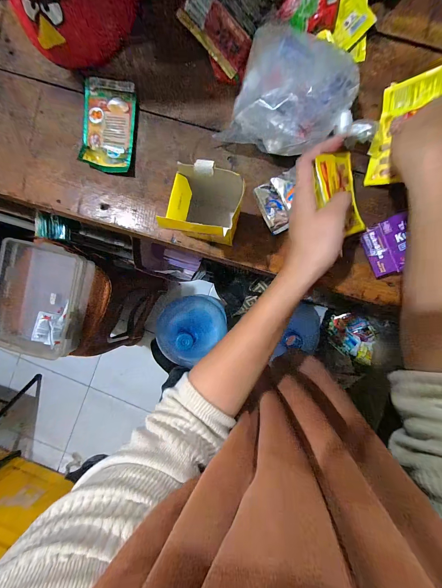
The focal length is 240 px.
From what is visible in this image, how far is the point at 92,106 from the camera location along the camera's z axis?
0.306 m

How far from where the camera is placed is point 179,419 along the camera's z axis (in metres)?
0.254

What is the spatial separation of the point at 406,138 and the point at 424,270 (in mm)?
116

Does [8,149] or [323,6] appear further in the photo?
[8,149]

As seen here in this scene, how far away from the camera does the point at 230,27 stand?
0.917 feet

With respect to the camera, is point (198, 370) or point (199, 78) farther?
point (199, 78)

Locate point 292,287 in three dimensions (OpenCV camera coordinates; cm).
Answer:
(6.8, -0.4, 23.4)

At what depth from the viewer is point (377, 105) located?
30.1 centimetres

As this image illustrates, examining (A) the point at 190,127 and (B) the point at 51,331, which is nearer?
(A) the point at 190,127

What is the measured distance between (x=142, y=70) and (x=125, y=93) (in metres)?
0.034

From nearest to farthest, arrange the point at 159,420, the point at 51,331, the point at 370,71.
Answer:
the point at 159,420, the point at 370,71, the point at 51,331

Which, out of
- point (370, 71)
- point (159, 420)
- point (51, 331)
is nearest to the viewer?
point (159, 420)

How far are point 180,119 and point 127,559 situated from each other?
0.411m

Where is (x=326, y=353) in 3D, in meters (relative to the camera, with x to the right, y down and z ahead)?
(0.472, 0.280, 1.074)

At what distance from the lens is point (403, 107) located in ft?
0.934

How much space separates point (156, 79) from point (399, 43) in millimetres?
279

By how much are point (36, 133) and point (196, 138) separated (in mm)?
198

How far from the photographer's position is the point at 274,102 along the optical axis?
0.248 m

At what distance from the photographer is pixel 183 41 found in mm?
304

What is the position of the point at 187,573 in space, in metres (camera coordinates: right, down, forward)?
(-0.020, 0.167, 0.130)

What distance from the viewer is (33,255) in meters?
0.668

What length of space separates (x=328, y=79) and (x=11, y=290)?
792 mm

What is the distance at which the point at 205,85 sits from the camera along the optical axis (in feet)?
1.009
